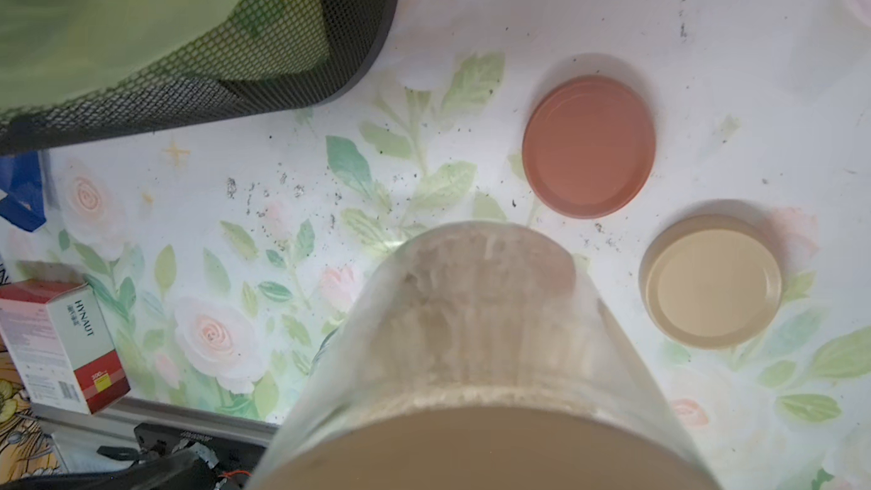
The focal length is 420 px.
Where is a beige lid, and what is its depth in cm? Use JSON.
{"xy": [710, 267], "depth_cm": 27.6}
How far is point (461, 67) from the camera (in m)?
0.288
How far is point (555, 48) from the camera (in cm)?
26.8
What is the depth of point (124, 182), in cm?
40.4
